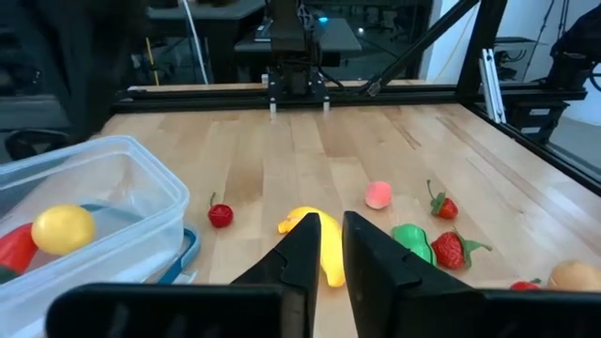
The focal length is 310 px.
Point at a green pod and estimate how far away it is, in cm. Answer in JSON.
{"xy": [409, 235], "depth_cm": 28.5}
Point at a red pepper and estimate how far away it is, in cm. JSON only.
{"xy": [17, 245], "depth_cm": 25.2}
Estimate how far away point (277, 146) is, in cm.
48.1
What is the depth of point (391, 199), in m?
0.37
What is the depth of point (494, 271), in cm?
27.8
